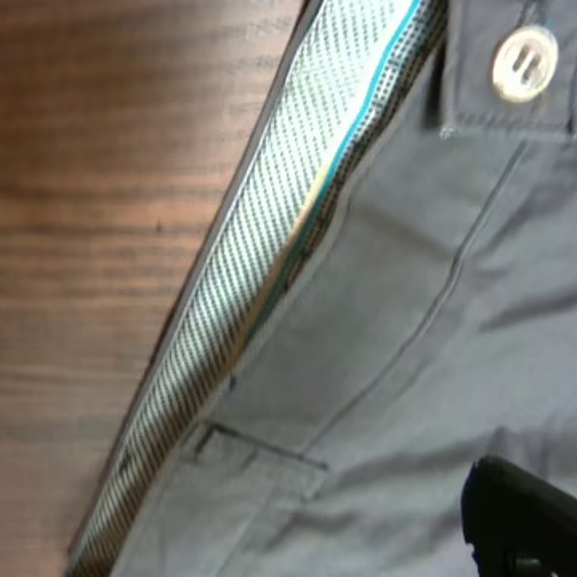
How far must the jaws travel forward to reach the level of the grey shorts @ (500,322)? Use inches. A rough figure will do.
Approximately 2 in.
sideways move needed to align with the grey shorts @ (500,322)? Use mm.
75 mm to the right.
